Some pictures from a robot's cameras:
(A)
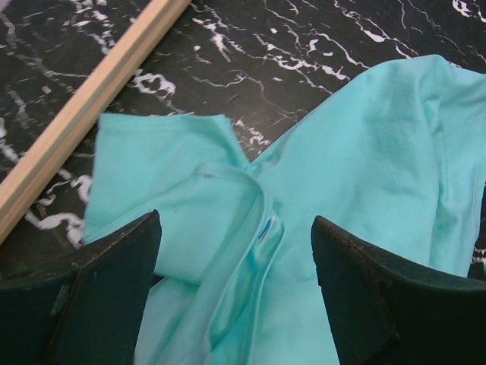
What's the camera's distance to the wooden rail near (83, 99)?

10.4 inches

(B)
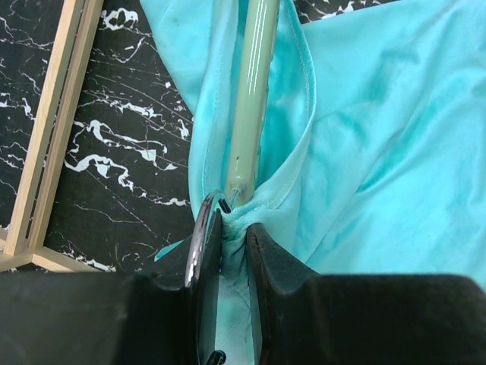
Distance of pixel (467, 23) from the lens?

10.0 inches

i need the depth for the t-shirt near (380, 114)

11.0 inches

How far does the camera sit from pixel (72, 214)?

14.1 inches

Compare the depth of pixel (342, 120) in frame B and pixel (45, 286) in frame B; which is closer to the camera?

Pixel (45, 286) in frame B

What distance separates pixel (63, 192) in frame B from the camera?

14.1 inches

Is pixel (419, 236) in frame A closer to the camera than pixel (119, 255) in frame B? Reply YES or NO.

YES

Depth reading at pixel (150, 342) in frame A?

10.2 inches

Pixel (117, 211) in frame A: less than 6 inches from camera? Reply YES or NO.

NO

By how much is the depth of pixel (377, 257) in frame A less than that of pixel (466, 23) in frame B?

6.4 inches

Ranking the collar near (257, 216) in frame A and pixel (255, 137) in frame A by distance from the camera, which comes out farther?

Pixel (255, 137) in frame A

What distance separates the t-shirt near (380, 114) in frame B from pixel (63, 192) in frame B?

14.2 inches

